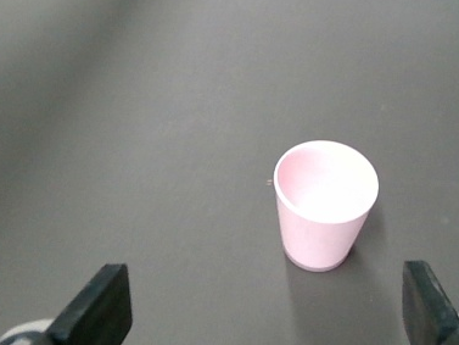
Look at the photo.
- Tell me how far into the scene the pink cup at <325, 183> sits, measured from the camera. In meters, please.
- 0.377 m
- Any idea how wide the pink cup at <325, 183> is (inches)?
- 2.8 in
